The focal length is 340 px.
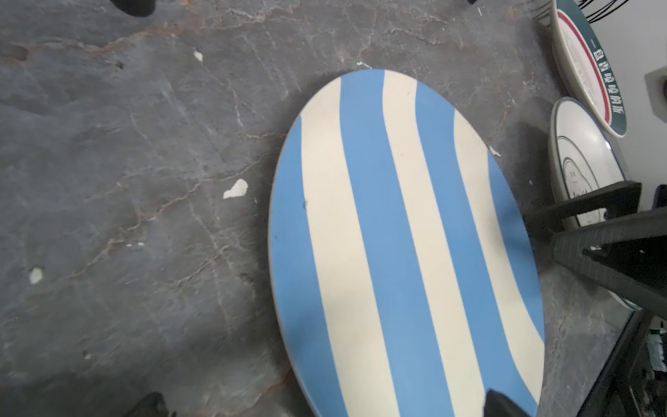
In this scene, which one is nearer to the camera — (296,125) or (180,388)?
(180,388)

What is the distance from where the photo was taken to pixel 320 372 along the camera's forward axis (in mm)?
125

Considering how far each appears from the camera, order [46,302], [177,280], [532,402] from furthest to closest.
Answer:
[532,402] → [177,280] → [46,302]

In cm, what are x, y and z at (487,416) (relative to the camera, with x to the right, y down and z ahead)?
(4.2, 5.3, 9.2)

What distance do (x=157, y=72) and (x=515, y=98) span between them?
1.056ft

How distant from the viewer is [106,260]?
0.101 m

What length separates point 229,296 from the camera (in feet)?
0.393

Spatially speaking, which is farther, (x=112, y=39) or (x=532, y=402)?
(x=532, y=402)

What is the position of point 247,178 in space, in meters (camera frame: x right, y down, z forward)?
(-0.035, -0.011, 0.136)

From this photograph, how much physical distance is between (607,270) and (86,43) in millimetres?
269

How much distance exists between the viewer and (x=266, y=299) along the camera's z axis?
128 millimetres

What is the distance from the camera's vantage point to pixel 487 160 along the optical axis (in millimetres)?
246

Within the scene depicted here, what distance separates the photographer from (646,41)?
0.541 m

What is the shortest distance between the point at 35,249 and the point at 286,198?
0.254 feet

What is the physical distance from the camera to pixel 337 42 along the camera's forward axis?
19.4cm

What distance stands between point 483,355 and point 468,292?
3.3 cm

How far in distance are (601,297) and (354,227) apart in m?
0.305

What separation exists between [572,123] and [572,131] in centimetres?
1.1

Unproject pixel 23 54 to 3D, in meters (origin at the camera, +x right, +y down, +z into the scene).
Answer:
(-0.095, -0.044, 0.102)

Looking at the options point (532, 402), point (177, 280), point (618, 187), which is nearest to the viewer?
point (177, 280)

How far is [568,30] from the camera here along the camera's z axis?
491 mm

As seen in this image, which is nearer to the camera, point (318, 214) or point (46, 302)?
point (46, 302)

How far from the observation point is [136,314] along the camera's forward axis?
0.101m
